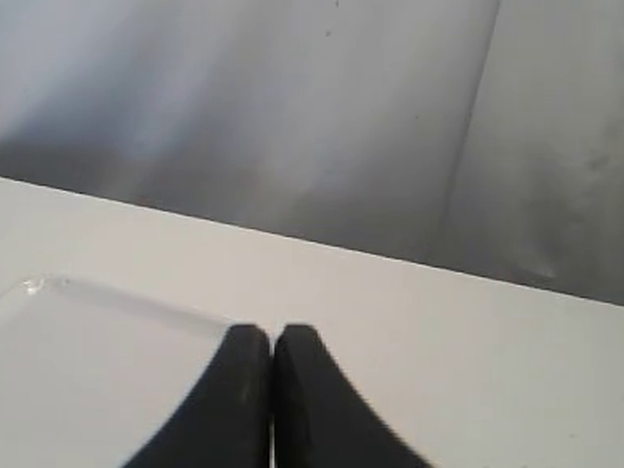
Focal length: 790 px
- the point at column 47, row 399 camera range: 21 in
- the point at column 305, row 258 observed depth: 28 in
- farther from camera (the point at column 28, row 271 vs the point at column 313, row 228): the point at column 313, row 228
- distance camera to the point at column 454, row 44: 32 in
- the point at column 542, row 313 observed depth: 26 in
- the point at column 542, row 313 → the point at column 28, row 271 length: 17 in
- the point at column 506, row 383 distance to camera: 23 in
